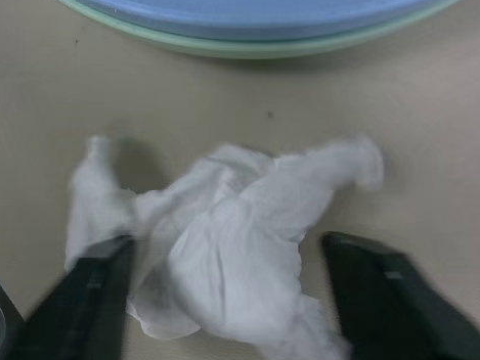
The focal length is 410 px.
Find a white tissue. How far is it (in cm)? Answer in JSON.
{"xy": [217, 267], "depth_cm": 8.8}
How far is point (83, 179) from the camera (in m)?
0.107
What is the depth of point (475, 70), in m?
0.109
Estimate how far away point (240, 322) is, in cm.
8.4
